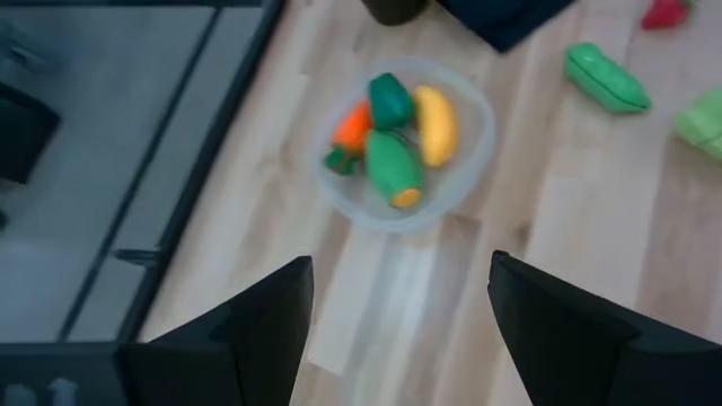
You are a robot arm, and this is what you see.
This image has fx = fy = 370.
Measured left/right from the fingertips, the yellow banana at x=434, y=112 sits 5.9 centimetres right.
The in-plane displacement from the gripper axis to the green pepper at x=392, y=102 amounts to 1.6 centimetres right and 2.9 centimetres up.
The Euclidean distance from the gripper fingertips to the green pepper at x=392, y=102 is 28.5 centimetres.
